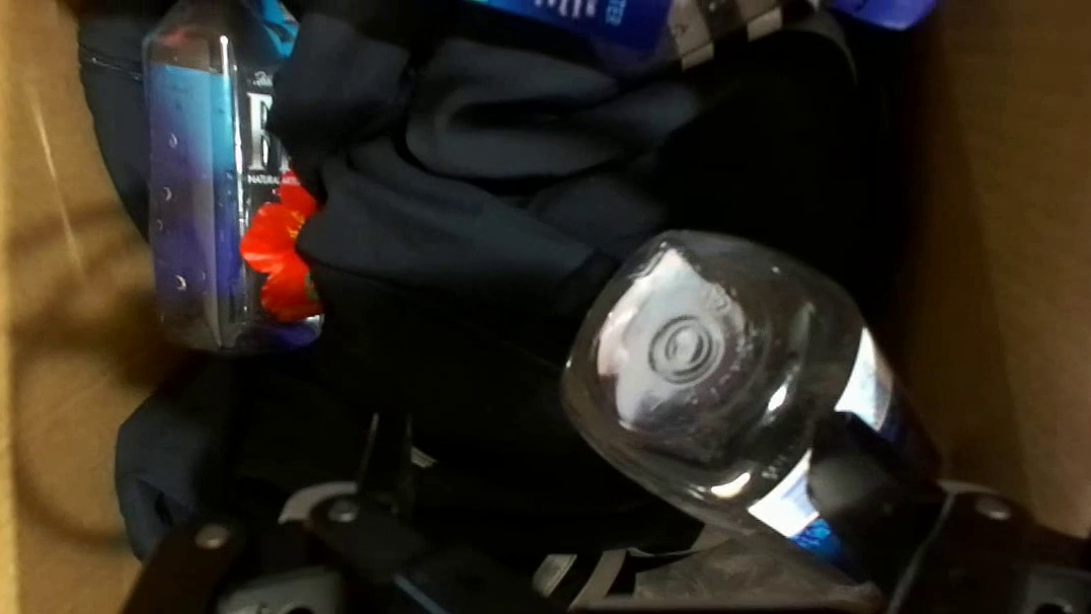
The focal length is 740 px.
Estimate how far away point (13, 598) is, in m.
0.26
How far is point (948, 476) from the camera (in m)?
0.23
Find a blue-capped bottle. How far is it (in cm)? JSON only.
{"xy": [217, 47], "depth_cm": 28.8}
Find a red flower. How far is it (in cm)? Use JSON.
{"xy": [266, 246], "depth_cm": 30.2}
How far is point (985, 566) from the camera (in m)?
0.10
